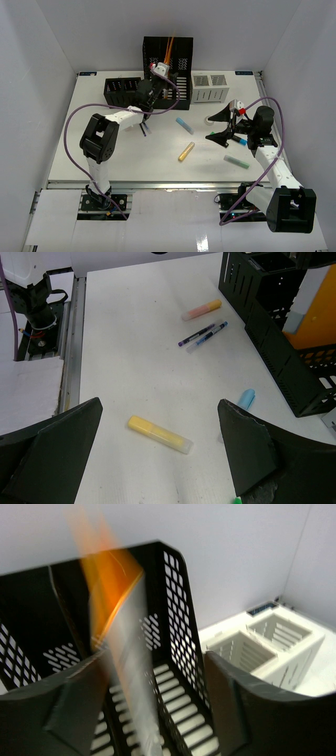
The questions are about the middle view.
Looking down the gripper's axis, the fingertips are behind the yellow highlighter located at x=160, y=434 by seven centimetres.
